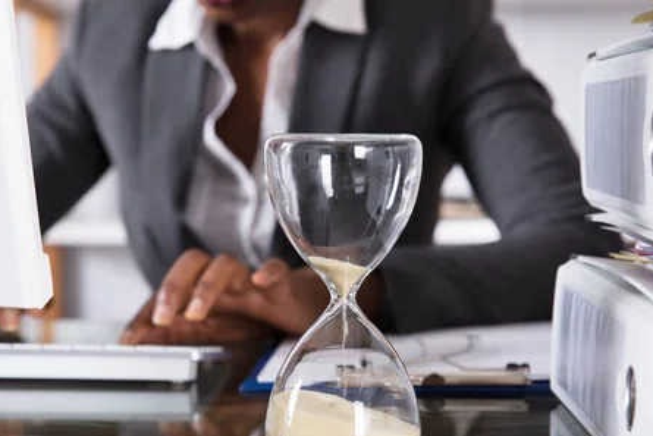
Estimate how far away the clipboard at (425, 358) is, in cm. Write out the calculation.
Endpoints: (244, 380), (551, 358)
Real span ≈ 25.1 cm
Span in the image = √((551 - 244)² + (380 - 358)²) = 308 px
Focal length ≈ 1030 px
Distance from the camera = focal length · real span / span in the image = 1030 · 25.1 / 308 = 83.9 cm
